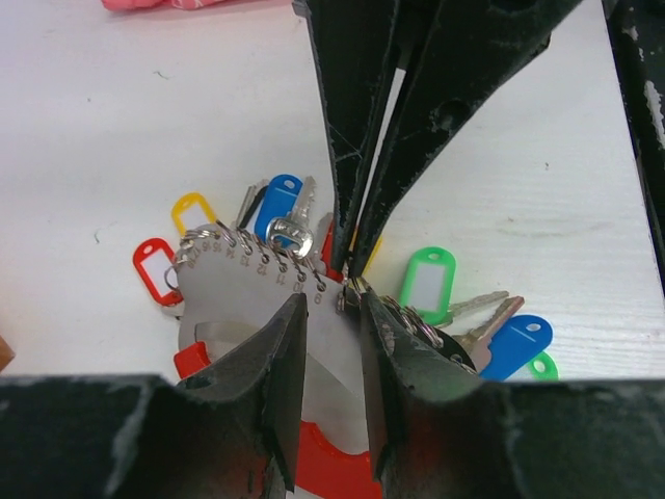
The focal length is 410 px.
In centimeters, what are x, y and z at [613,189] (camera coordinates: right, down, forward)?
(14.2, -3.0, 20.7)

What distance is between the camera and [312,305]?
0.530ft

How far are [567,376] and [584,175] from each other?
10.7 cm

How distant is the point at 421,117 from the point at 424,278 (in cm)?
11.7

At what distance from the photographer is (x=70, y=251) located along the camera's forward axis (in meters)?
0.25

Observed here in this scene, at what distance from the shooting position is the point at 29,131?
0.980 ft

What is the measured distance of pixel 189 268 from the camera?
0.608 feet

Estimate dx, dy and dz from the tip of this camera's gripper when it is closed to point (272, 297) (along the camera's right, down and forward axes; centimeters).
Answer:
(-2.5, 0.1, 2.1)

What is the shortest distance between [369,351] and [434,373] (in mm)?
34

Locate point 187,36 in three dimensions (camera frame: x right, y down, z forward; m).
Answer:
(-0.119, -0.166, 0.316)

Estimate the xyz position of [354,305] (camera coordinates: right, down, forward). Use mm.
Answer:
(6, 22, 156)

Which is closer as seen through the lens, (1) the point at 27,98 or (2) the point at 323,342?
(2) the point at 323,342

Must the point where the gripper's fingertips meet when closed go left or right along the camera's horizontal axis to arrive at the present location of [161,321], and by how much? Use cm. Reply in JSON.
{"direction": "left", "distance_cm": 9.3}

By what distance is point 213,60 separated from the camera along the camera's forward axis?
299 mm

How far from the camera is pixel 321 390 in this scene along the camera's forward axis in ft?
0.61

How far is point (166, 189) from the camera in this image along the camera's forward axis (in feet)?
0.83

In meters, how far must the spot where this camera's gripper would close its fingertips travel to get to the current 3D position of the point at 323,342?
0.02

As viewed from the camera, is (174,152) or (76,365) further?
(174,152)

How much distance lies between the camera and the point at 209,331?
0.19 m

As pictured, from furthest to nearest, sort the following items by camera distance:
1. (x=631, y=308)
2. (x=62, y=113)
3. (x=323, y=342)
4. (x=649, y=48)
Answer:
(x=62, y=113) → (x=649, y=48) → (x=631, y=308) → (x=323, y=342)

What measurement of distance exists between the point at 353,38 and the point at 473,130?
17.2 cm

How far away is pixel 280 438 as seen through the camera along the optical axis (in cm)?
7.6

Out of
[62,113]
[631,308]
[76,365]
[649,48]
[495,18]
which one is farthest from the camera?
[62,113]

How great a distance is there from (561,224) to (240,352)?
180mm

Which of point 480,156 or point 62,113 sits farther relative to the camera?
point 62,113

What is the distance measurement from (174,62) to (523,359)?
0.31 m

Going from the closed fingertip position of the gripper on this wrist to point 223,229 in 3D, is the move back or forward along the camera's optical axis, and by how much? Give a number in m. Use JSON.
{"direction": "forward", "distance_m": 0.034}
